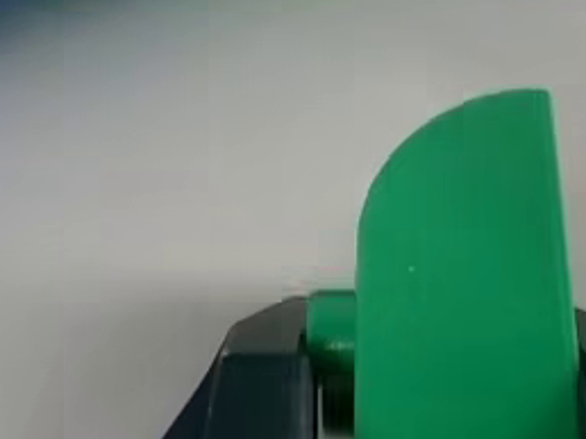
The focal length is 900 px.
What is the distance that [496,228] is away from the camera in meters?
0.08

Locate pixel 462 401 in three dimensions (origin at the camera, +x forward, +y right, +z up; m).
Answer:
(0.073, 0.014, -0.015)

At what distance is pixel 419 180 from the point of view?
8.5 cm

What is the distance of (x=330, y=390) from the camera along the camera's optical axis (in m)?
0.08

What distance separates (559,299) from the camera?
76mm

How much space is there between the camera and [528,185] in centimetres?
8.2

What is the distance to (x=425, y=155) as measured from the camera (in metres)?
0.09

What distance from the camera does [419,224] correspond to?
0.08 meters

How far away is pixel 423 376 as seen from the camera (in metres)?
0.07

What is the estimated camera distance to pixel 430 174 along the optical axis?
0.09 m
